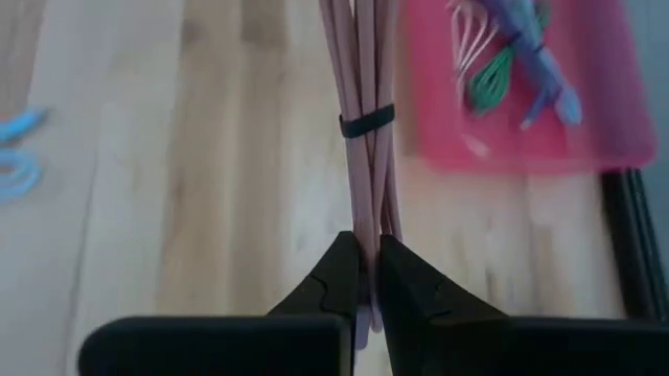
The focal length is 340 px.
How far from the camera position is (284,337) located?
0.117ft

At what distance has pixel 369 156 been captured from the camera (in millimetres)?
92

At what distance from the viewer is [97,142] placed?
227mm

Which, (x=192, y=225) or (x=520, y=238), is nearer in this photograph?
(x=192, y=225)

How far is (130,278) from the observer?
0.216 meters

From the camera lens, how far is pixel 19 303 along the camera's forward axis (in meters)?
0.199

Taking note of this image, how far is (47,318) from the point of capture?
201mm

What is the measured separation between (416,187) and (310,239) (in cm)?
10.0

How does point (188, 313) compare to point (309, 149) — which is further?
point (309, 149)

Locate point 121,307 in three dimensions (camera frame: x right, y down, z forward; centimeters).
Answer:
(-13.4, 7.3, 21.2)

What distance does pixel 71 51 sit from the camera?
0.768ft

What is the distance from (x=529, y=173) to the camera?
31.3 cm

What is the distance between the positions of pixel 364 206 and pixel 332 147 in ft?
0.603

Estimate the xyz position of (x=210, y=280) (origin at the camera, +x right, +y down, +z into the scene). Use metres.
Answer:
(-0.084, 0.060, 0.229)

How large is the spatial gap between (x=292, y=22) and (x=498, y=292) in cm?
28.7

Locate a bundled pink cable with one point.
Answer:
(364,146)

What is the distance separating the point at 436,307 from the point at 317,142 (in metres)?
0.219

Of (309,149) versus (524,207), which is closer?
(309,149)
